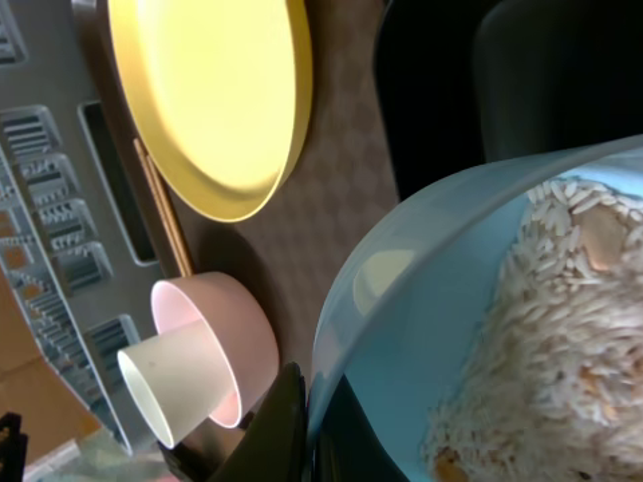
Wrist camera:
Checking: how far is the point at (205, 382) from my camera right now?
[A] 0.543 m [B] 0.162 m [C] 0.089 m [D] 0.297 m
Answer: D
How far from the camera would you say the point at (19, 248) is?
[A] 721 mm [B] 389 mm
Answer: A
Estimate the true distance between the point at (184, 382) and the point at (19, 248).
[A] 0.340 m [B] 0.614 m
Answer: B
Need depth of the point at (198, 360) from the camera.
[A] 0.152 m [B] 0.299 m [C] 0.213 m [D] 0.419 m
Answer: B
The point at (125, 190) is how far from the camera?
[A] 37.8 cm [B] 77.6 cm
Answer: A
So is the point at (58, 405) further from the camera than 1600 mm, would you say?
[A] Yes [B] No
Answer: B
